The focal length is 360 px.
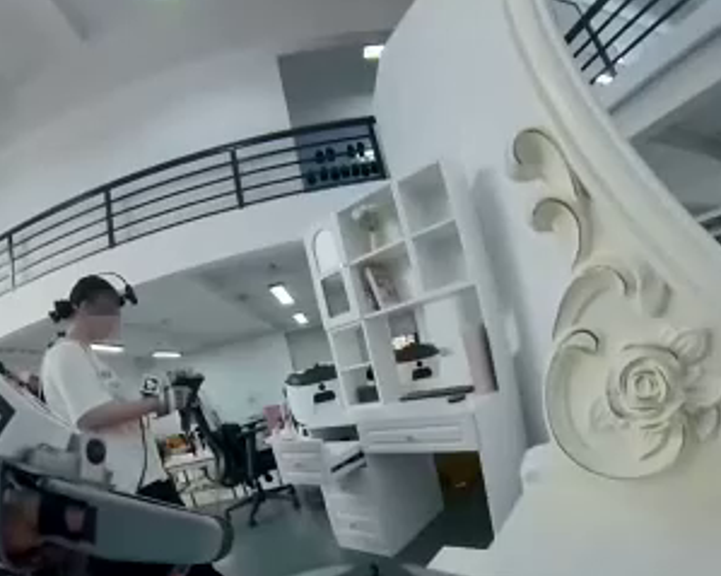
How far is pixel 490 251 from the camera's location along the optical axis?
1896 mm

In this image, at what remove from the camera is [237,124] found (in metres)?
4.03

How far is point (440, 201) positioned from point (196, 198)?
292.2 centimetres

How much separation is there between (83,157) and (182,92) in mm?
1323

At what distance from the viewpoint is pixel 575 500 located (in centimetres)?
23.9

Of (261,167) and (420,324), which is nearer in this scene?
(420,324)

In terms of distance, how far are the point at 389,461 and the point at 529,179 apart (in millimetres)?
1652

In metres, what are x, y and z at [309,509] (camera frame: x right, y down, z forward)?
(-0.406, 1.645, 2.365)

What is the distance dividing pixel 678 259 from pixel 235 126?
4.50 meters

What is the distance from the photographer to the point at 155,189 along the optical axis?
3761mm

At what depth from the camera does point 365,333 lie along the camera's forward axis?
6.609ft

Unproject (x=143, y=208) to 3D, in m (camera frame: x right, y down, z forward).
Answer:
(-2.298, -0.941, 3.702)

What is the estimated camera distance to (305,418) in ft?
8.21

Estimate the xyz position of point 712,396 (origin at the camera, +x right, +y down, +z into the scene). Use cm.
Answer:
(26.7, 6.4, 19.7)

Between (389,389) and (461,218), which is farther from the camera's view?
(389,389)

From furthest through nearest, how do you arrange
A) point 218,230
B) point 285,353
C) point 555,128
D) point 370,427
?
1. point 285,353
2. point 218,230
3. point 370,427
4. point 555,128

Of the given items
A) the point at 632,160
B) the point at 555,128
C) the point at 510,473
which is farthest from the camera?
the point at 510,473

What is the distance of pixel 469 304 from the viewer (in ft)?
5.78

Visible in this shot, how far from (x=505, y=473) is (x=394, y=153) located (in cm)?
295.0

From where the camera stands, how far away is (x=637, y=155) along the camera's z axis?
24.0 centimetres

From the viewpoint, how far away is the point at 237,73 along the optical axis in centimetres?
412.9

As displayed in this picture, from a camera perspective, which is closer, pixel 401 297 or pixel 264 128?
pixel 401 297

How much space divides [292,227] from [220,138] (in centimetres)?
145.2
